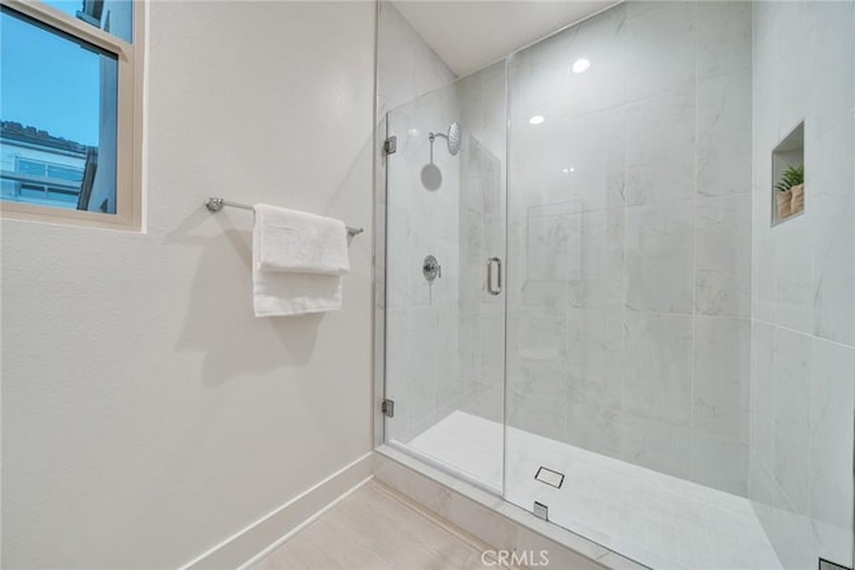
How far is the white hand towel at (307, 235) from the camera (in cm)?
121.4
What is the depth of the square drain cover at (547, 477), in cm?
158.9
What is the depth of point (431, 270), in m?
1.995
